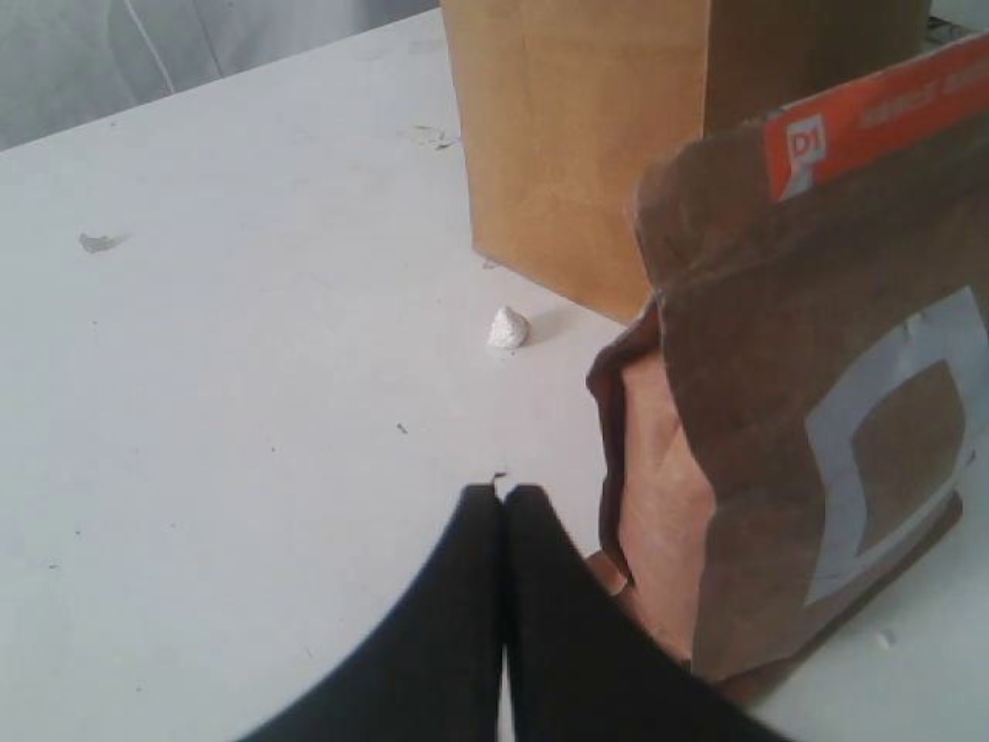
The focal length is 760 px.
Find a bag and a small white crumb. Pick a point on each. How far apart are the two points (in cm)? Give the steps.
Bag: pixel (795, 393), depth ≈ 16.1 cm
Small white crumb: pixel (510, 328), depth ≈ 35.0 cm
Offset in the image plane ≈ 5.7 cm
Depth offset = 35.0 − 16.1 = 18.9 cm
Distance = √(offset in the image plane² + depth offset²) = √(5.7² + 18.9²) = 19.7 cm
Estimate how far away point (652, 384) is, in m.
0.16
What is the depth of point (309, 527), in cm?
29.7
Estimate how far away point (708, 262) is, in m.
0.14
